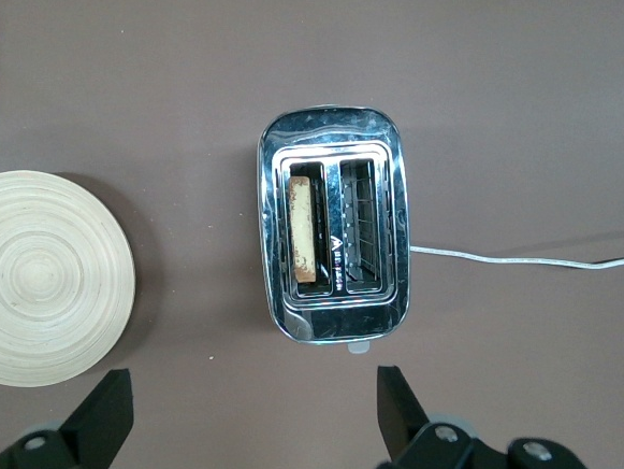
Reaching the toaster means the fingers travel 7 cm right, 4 cm up and 27 cm forward.
